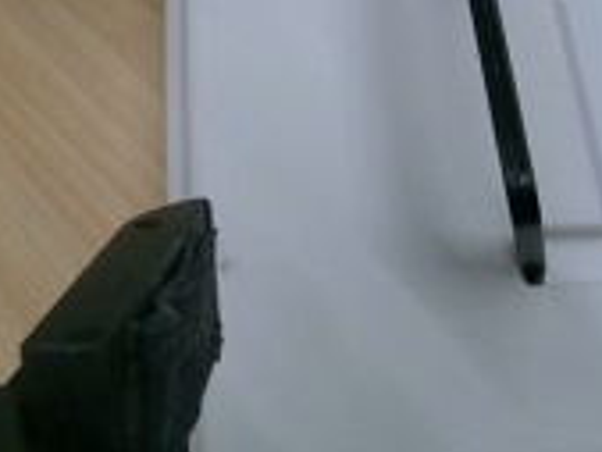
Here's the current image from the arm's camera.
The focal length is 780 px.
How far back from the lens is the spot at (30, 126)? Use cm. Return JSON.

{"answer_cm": 22.2}

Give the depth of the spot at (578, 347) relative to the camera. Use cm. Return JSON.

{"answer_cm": 19.0}

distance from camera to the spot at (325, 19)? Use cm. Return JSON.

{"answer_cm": 21.6}

